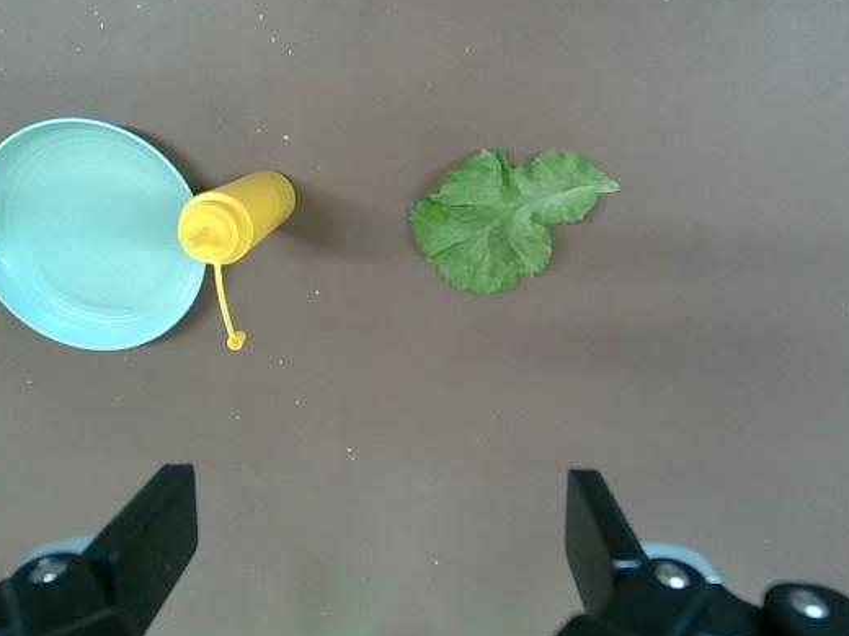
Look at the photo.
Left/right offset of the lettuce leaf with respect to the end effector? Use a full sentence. I need to move sideways to line up with the lettuce leaf, and the move is 6.1 centimeters right.
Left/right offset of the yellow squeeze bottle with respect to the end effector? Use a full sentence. I need to move sideways to line up with the yellow squeeze bottle, and the move is 11.1 centimeters left.
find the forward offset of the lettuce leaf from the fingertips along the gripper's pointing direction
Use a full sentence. The lettuce leaf lies ahead of the gripper tips, along the gripper axis, by 37.5 centimeters.
